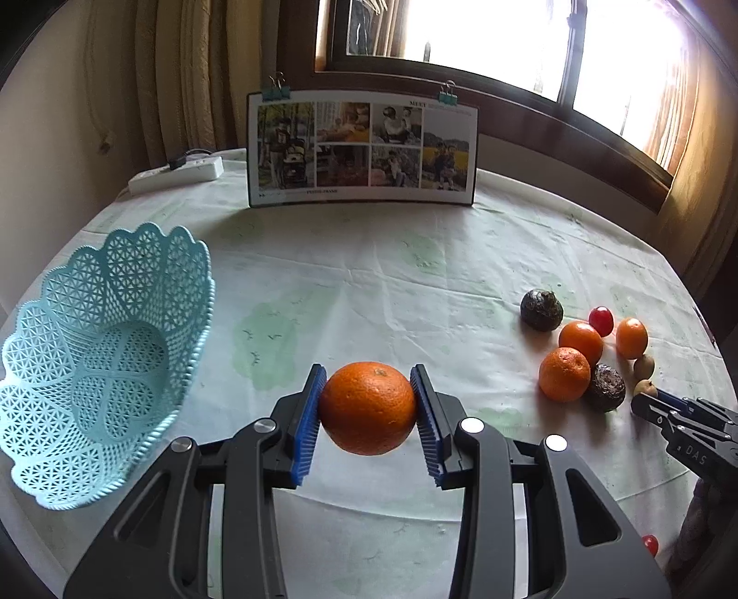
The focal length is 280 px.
1. I want to know how far the point at (356, 394) is from the camera. Tell me briefly.
I'd say 92 millimetres.
2. I want to know how far the point at (513, 281) is from the camera. Tell me briefly.
I'd say 249 millimetres.
3. I want to know how far the point at (551, 376) is from the camera. Tell me briefly.
I'd say 152 millimetres.
